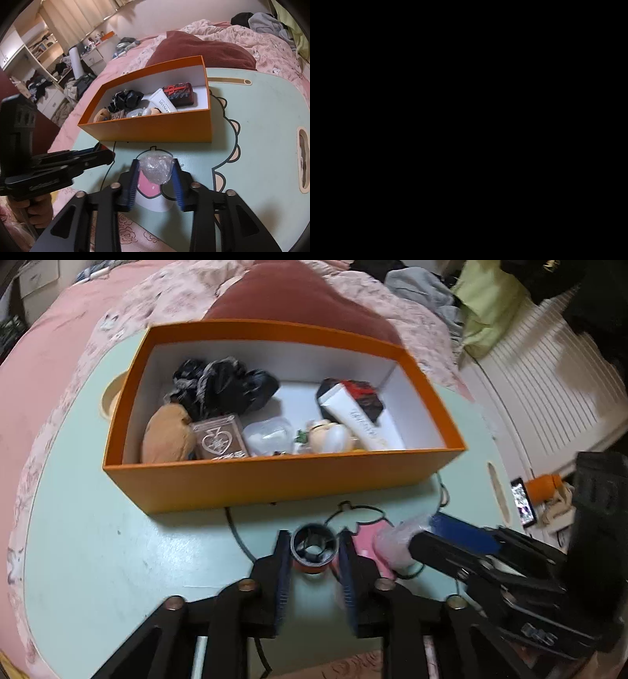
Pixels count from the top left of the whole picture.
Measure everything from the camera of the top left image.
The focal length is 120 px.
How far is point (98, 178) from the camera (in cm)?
19.0
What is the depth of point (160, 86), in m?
0.233
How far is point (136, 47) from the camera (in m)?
1.100
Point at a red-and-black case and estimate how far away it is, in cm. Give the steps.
Pixel: (179, 92)
Opposite edges: (166, 96), (193, 93)
Size in the image = √((193 − 166)² + (96 − 93)²) = 27 px
Real size ≈ 4.4 cm
Distance = focal length × real size / size in the image = 120 × 4.4 / 27 = 19.6 cm
